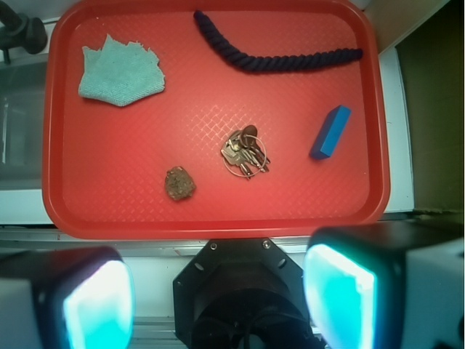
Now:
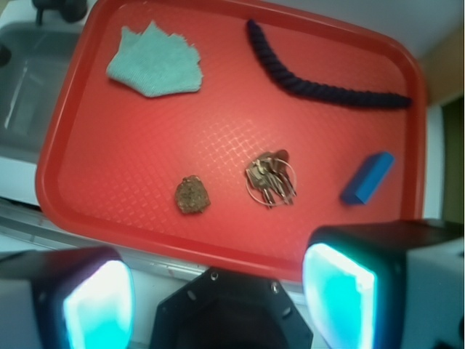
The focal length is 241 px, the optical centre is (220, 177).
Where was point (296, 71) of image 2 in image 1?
[248, 50]
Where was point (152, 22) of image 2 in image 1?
[108, 35]
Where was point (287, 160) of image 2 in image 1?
[255, 133]
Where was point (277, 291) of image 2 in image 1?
[269, 247]
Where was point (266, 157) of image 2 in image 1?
[236, 135]
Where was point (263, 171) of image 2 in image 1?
[236, 149]
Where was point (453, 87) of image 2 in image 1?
[398, 29]
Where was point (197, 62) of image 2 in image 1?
[157, 64]
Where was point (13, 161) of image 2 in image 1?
[20, 190]
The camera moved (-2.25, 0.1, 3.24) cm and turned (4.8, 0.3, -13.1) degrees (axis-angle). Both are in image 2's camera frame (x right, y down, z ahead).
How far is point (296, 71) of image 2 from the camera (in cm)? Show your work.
In image 1: (248, 50)
Lens distortion: small
With the camera's turn undone = (248, 50) rotated by (-4.8, -0.3, 13.1) degrees = (270, 84)
Shift in x = 270 - 296 = -26 px
Pixels from centre = 270 - 220 = 50 px
Depth = (focal length * move right - pixels from centre * move ahead) / shift = (241 * (-2.25) - 50 * 3.24) / (-26) = (-542.25 - 162) / (-26) = -704.25 / (-26) = 27.1 cm
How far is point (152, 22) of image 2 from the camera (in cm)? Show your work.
In image 1: (108, 35)
Lens distortion: too large to triangulate
Depth by eye: about 27.2 cm
